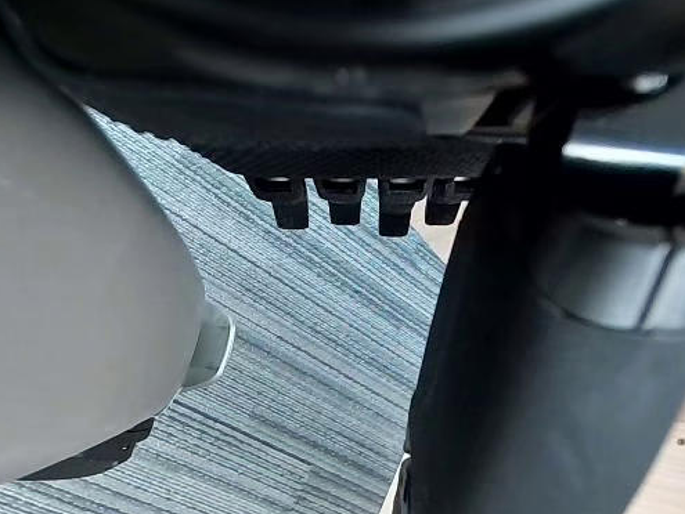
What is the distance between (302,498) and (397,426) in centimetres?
15.8

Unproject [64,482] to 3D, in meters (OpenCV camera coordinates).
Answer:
(-0.276, 0.224, 0.402)

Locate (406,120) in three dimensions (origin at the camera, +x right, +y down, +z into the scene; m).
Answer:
(0.008, -0.017, 0.054)

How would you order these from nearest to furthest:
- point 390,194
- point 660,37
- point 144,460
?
point 660,37, point 390,194, point 144,460

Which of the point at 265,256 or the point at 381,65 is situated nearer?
the point at 381,65

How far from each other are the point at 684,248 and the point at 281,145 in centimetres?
5.8

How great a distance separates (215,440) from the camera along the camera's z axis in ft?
1.516

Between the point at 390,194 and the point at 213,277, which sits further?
the point at 213,277

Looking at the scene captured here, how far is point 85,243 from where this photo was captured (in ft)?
0.260

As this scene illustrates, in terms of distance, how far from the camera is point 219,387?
476 millimetres

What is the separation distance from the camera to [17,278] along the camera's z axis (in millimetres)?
67

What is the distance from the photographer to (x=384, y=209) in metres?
0.138

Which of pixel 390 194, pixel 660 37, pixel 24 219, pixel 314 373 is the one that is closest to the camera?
pixel 660 37

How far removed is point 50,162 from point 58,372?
0.130 ft

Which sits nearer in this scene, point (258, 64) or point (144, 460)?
point (258, 64)

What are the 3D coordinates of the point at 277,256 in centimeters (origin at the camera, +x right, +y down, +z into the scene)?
(-8.3, 0.0, 53.7)

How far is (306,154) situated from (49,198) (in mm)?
42

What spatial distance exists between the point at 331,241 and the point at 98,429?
47.7 cm

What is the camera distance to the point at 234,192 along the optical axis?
1.745 feet

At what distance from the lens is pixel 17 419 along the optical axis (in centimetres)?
7.5

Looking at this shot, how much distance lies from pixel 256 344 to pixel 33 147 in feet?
1.506

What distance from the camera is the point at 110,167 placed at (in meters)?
0.083

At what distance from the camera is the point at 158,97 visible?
0.054m
